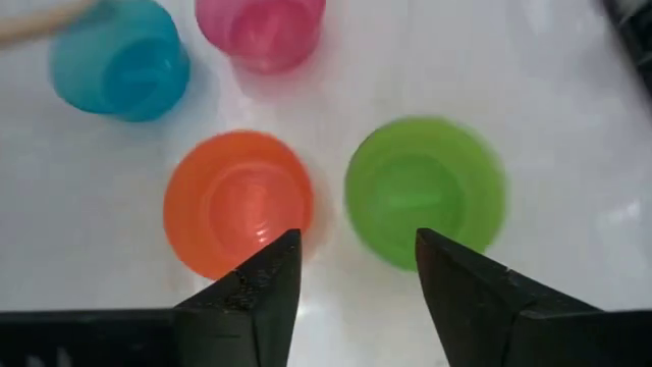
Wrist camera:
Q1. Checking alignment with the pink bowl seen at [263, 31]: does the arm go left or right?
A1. left

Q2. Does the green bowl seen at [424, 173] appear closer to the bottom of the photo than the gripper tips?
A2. no

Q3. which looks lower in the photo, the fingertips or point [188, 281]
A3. point [188, 281]

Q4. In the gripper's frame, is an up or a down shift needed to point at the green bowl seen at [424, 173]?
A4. down

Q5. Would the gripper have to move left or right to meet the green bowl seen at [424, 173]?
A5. right

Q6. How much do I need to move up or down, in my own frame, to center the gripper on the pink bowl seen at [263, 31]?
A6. 8.9 cm up

